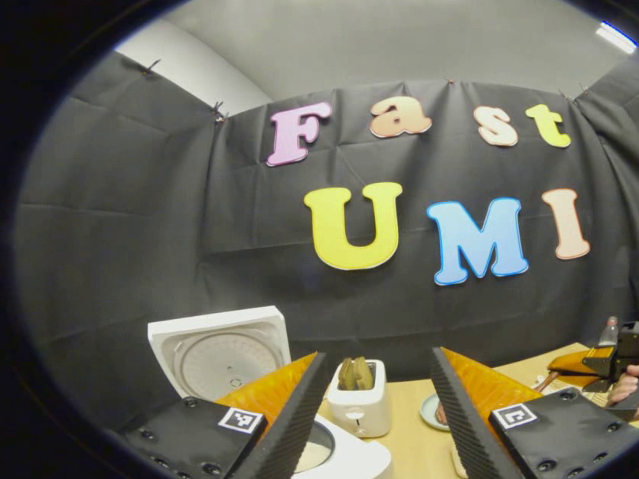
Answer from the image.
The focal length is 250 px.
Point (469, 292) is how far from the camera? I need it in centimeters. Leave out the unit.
69.3
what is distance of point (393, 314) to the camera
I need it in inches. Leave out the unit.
30.6
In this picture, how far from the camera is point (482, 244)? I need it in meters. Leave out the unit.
0.692
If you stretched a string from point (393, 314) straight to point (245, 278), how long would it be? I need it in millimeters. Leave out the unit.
595
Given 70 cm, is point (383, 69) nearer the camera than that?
No
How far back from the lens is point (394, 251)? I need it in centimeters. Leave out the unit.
79.8
